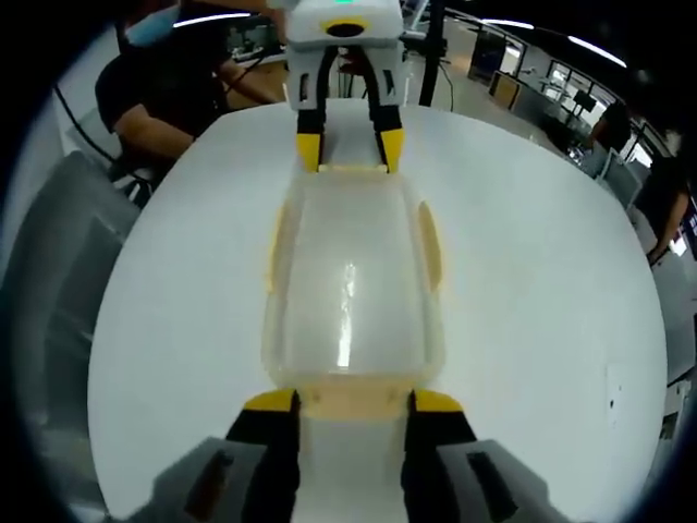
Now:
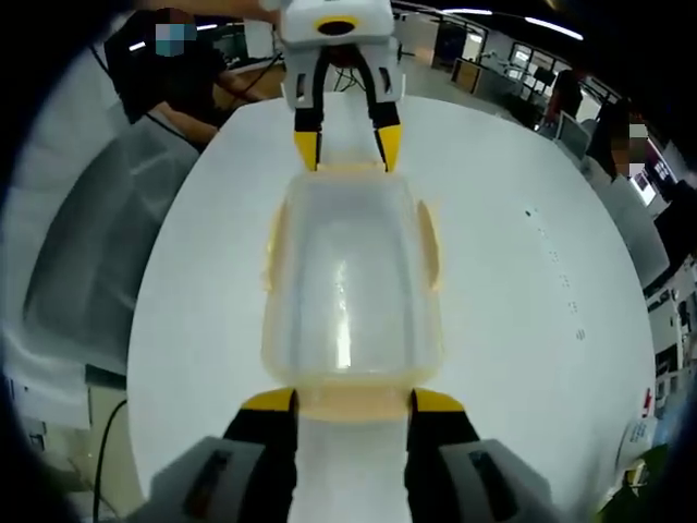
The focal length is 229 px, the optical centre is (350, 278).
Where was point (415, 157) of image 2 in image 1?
[507, 314]
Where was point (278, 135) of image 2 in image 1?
[235, 201]
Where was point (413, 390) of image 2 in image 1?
on the gripper
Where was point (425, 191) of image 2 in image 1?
[503, 429]
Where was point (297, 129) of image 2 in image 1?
moved
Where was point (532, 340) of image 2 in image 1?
out of view
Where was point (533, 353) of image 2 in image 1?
out of view
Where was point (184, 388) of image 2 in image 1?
out of view
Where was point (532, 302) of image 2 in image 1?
out of view
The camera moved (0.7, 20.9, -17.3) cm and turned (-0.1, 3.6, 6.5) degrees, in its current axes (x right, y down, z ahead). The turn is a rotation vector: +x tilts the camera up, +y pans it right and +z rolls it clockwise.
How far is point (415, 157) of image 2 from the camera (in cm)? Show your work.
Match in image 1: (507, 314)
Lens distortion: too large to triangulate
Depth ≈ 32.2 cm
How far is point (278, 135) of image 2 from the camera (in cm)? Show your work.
Match in image 1: (235, 201)
Lens distortion: too large to triangulate
Depth ≈ 35.6 cm
